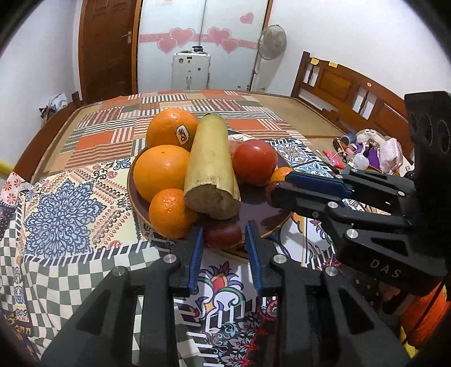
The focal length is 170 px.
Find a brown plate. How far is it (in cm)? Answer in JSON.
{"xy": [265, 223], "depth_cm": 15.5}
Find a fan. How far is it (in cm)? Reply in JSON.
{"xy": [272, 39], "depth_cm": 124.5}
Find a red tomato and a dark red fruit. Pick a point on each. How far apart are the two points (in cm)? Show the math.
Red tomato: pixel (255, 161), depth ≈ 16.7 cm
Dark red fruit: pixel (223, 233), depth ≈ 11.8 cm
Gap in the image plane ≈ 6.4 cm
Depth gap = 16.7 - 11.8 = 4.9 cm
Distance = sqrt(gap in the image plane^2 + depth gap^2) = sqrt(6.4^2 + 4.9^2) = 8.1 cm
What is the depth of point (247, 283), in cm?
12.8
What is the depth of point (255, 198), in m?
0.189
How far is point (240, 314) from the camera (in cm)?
10.7
